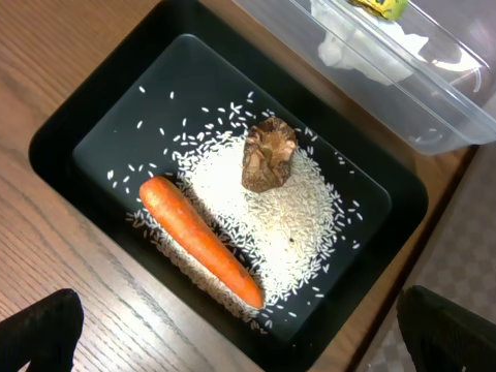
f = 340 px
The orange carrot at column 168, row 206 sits 260 mm from the camera.
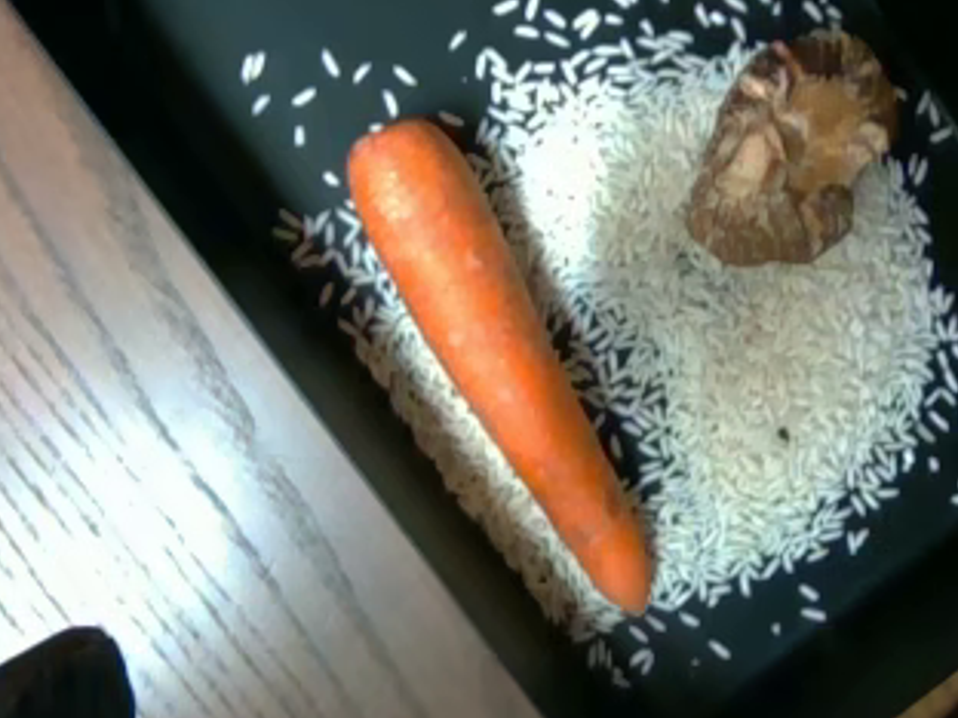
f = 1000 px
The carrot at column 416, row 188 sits 226 mm from the camera.
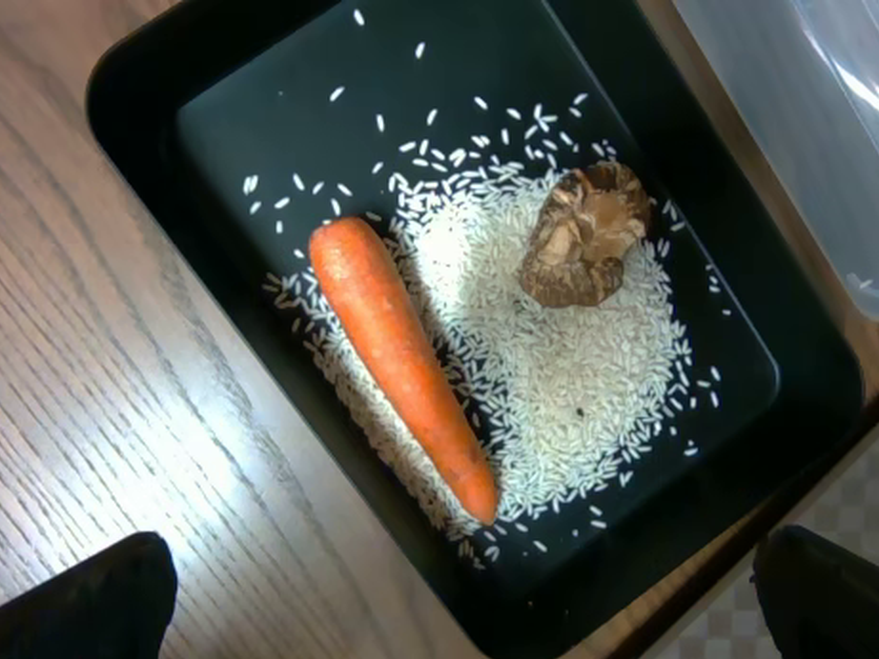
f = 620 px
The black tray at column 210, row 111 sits 246 mm from the camera.
